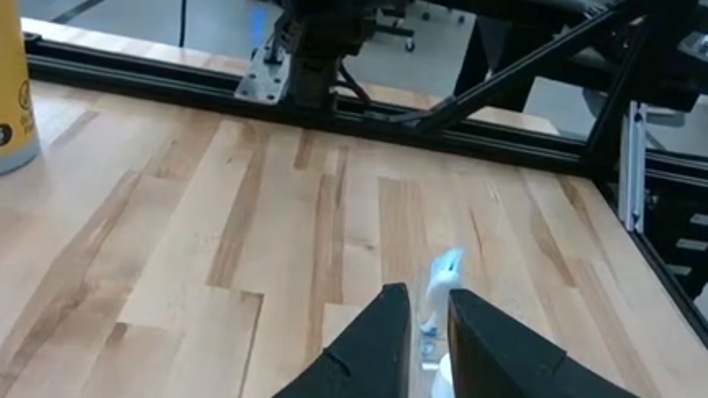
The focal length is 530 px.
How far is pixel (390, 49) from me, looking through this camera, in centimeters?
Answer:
about 356.6 centimeters
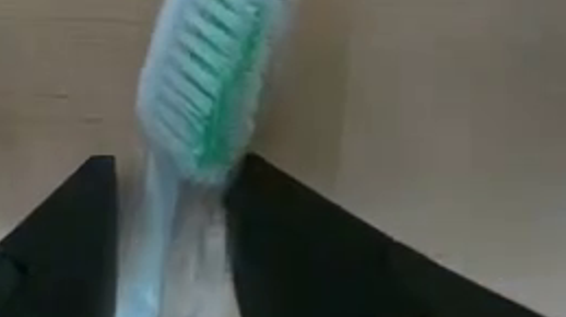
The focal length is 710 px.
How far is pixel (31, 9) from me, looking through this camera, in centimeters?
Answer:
about 10.1 centimeters
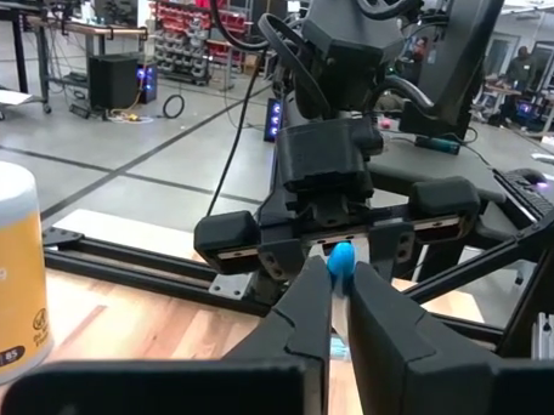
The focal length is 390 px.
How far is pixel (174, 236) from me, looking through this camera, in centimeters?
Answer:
about 72.7 centimeters
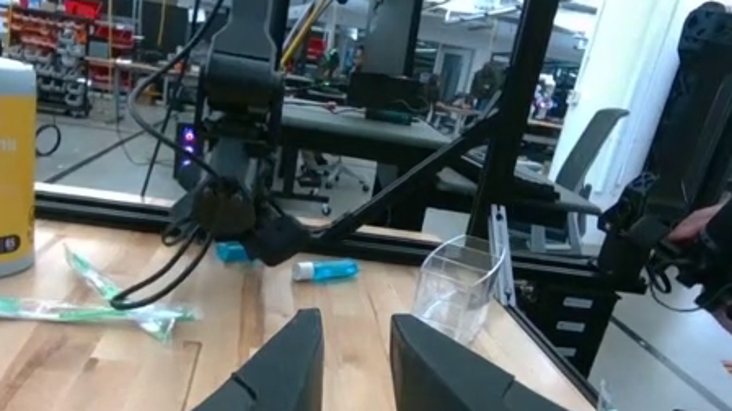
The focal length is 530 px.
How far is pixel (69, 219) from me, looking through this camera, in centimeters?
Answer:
about 61.0 centimeters
